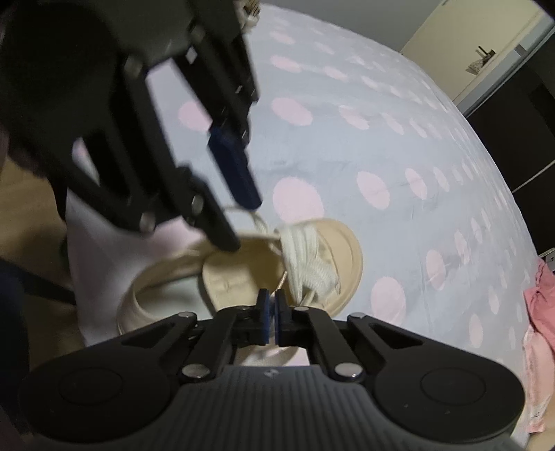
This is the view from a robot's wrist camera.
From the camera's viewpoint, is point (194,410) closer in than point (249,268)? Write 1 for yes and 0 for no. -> 1
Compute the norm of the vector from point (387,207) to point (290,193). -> About 17.7 centimetres
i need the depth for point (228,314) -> About 10.3 centimetres
